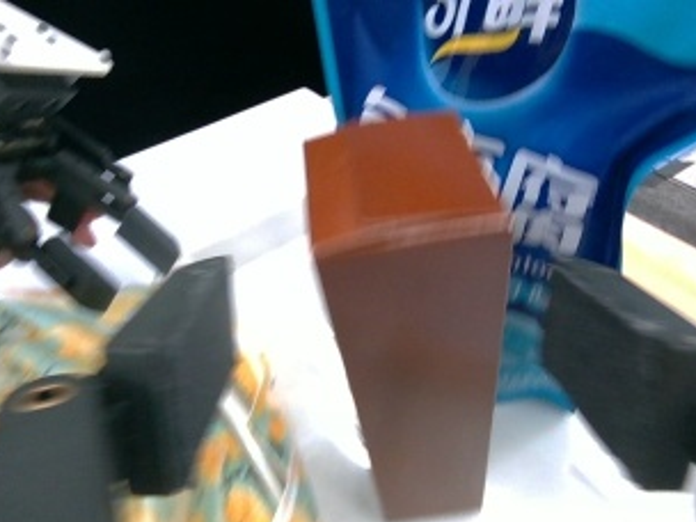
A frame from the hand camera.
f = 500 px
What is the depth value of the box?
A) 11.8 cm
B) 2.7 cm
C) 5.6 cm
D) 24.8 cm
A
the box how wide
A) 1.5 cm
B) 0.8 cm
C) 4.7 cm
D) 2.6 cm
C
